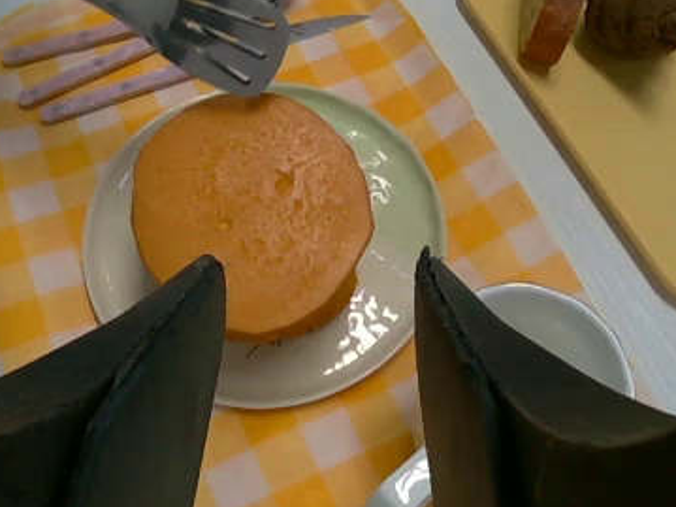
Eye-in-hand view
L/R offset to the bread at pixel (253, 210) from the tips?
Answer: left by 1.5 in
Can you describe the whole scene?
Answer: A round, golden-brown cake or pancake sits on a pale green plate, on a yellow and white checked cloth. A slotted utensil reaches in from the top, near some pink-handled cutlery, and a white bowl sits to the right. Two black gripper fingers come in from the bottom, and part of a yellowish board with food on it shows in the top right corner.
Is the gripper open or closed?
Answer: The gripper is open, with a wide gap between its fingers.
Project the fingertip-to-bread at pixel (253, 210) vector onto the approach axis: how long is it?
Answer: 4.9 in
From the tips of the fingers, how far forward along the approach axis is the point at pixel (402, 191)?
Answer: 8.1 in
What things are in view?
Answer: Round cake or pancake, plate, checked cloth, slotted utensil, pink-handled cutlery, white bowl, yellowish board with food, metal utensil, gripper fingers
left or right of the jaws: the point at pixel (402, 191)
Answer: right
